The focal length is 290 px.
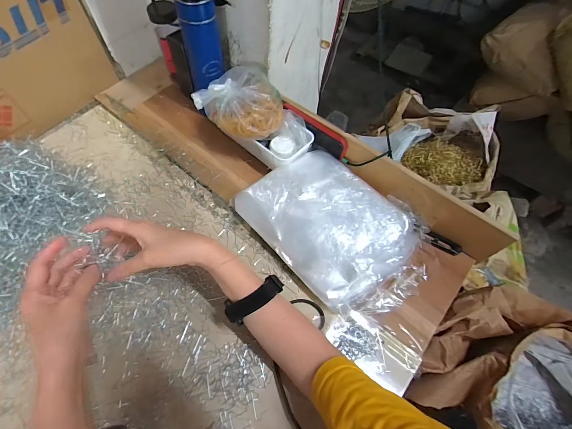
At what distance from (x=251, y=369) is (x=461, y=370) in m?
0.344

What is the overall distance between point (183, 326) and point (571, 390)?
0.650m

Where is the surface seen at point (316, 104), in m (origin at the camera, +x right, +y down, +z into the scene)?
(0.079, -0.297, 0.810)

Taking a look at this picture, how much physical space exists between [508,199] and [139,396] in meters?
0.777

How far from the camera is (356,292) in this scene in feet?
1.473

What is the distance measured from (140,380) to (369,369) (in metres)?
0.317

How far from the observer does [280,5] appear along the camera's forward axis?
47.1 cm

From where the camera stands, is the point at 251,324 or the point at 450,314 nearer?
the point at 251,324

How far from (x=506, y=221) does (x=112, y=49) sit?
2.988ft

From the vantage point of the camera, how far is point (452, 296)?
46.3 centimetres

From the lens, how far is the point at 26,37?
1.596 ft

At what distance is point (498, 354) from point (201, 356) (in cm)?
45.6

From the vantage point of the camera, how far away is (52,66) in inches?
21.38

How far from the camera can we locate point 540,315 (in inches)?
20.21

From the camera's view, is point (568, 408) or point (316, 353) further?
point (568, 408)

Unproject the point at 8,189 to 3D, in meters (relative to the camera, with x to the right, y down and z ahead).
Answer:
(-0.419, -0.038, 0.422)

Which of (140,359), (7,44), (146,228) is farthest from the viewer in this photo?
(7,44)

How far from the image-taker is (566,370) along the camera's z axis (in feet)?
1.704

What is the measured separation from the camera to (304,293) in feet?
1.514

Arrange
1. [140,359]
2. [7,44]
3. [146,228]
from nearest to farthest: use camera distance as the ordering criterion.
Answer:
[146,228] → [140,359] → [7,44]

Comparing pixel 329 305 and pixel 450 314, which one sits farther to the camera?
pixel 450 314

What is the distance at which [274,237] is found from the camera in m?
0.469

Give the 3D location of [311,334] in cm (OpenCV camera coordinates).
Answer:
(3.2, 15.2, 36.5)
